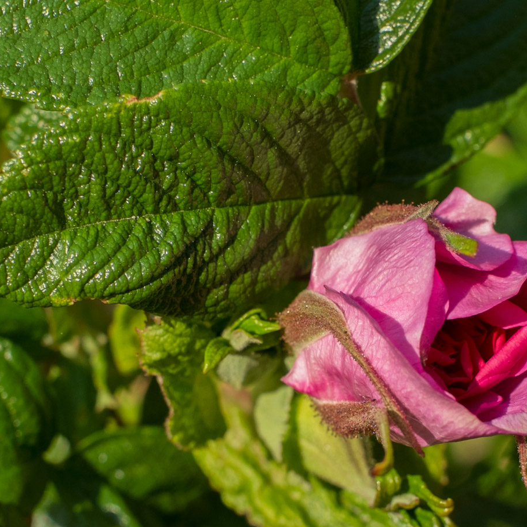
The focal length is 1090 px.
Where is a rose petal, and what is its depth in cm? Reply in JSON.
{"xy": [391, 369], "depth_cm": 12.1}
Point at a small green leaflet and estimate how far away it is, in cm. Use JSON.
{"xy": [171, 200], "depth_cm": 13.3}
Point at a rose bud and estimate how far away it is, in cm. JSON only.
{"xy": [442, 327], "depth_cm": 13.5}
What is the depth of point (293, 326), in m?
0.14
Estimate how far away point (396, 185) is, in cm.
16.4
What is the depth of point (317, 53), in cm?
14.1
